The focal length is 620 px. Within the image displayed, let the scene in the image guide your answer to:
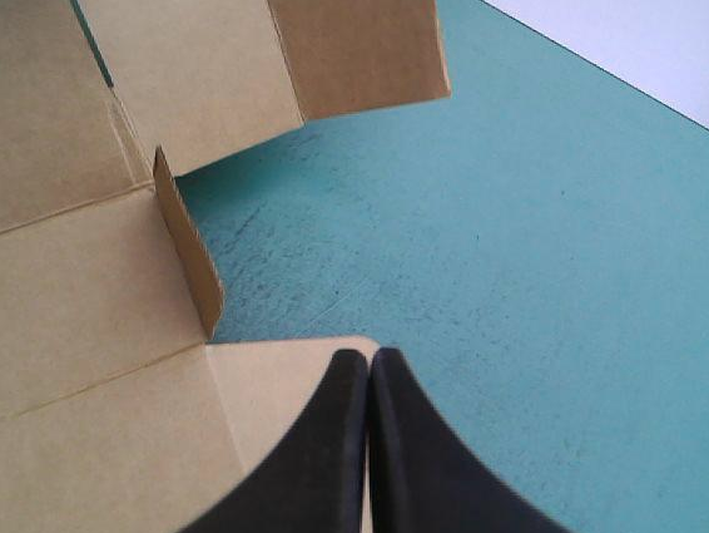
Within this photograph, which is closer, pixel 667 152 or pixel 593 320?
pixel 593 320

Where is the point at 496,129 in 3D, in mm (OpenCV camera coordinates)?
(116, -111, 498)

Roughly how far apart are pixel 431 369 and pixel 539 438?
8.5 centimetres

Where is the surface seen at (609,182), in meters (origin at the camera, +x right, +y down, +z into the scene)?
(0.208, -0.069, 0.504)

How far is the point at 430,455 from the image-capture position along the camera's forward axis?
0.08 m

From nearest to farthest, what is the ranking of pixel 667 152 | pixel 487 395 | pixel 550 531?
pixel 550 531, pixel 487 395, pixel 667 152

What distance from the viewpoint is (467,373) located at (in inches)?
16.80

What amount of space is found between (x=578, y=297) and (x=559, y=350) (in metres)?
0.04

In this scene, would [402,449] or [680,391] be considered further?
[680,391]

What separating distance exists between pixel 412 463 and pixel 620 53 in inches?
22.50

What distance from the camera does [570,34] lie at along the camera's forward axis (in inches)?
21.66

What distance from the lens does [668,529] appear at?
421mm

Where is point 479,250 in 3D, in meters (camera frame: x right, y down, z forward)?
(0.093, -0.012, 0.459)

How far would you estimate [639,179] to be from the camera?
20.14 inches

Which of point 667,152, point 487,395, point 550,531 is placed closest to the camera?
point 550,531

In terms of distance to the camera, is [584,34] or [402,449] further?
[584,34]

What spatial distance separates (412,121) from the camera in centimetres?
48.4

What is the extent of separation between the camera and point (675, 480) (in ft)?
1.42

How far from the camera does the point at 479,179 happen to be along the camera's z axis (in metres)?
0.48

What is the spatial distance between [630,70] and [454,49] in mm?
167

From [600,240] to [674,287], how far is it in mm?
67

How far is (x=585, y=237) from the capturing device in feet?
1.58

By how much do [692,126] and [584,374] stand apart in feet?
0.85
